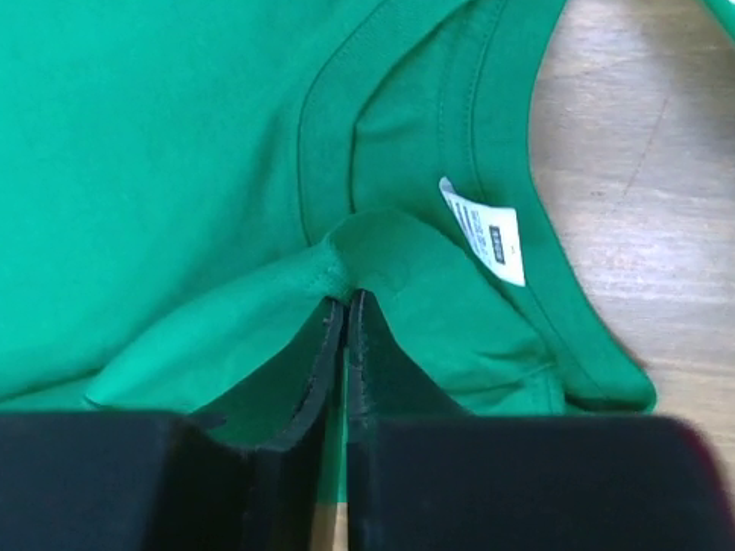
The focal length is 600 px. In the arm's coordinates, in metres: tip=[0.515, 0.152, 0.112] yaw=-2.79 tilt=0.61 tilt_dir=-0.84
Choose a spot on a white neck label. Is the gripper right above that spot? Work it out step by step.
White neck label: pixel (491, 229)
Going straight down, the gripper lands at: (403, 226)
Offset right in the picture ≈ 0.030 m
Offset up in the picture ≈ 0.002 m
Picture right, in the arm's axes = (cos(yaw), sin(yaw)) = (cos(-2.79), sin(-2.79)) = (-0.939, -0.344)
Picture up, in the arm's axes = (-sin(yaw), cos(yaw)) = (0.344, -0.939)
Move = offset right * picture right + offset up * picture up = 0.030 * (-0.939, -0.344) + 0.002 * (0.344, -0.939) = (-0.027, -0.012) m
Target = tip + move = (0.515, 0.152) + (-0.027, -0.012) = (0.488, 0.140) m
Distance to move = sqrt((-0.027)^2 + (-0.012)^2) = 0.030 m
Lined up (within 0.02 m)? 0.030 >= 0.02, so no
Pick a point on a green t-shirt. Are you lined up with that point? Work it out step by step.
Green t-shirt: pixel (187, 90)
Going straight down, the gripper lands at: (403, 226)
Offset right in the picture ≈ -0.083 m
Offset up in the picture ≈ 0.046 m
Picture right, in the arm's axes = (cos(yaw), sin(yaw)) = (cos(-2.79), sin(-2.79)) = (-0.939, -0.344)
Picture up, in the arm's axes = (-sin(yaw), cos(yaw)) = (0.344, -0.939)
Move = offset right * picture right + offset up * picture up = -0.083 * (-0.939, -0.344) + 0.046 * (0.344, -0.939) = (0.094, -0.015) m
Target = tip + move = (0.515, 0.152) + (0.094, -0.015) = (0.609, 0.137) m
Distance to move = sqrt(0.094^2 + (-0.015)^2) = 0.095 m
Lined up (within 0.02 m)? 0.095 >= 0.02, so no
